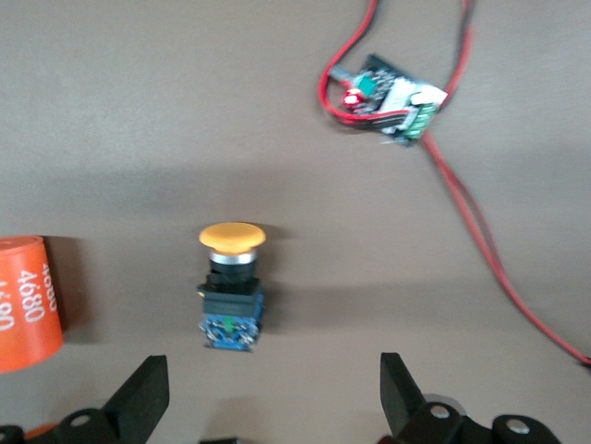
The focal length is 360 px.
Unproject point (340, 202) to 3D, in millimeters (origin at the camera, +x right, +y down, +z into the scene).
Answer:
(29, -12, 230)

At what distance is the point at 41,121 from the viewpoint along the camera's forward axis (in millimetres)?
235

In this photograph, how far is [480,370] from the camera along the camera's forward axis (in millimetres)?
246

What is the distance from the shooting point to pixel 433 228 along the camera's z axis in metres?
0.228

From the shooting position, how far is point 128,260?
9.92 inches

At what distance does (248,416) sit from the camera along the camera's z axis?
0.270 m

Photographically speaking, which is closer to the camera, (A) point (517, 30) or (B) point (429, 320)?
(A) point (517, 30)

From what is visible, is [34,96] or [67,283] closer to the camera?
[34,96]

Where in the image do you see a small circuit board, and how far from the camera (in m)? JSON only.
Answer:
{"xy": [389, 97], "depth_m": 0.206}

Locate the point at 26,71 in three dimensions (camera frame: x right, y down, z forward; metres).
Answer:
(-0.171, -0.096, 0.229)

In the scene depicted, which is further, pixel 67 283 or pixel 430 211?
pixel 67 283

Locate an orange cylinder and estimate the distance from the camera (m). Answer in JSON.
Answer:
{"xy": [27, 302], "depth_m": 0.231}

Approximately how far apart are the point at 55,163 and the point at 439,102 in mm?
248

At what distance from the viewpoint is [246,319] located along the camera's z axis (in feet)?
0.731

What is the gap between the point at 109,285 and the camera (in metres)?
0.257

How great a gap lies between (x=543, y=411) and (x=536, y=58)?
0.233 meters

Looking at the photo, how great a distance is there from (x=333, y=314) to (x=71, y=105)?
0.721ft

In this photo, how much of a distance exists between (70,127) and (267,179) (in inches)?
5.25

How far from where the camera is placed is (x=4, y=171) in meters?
0.245
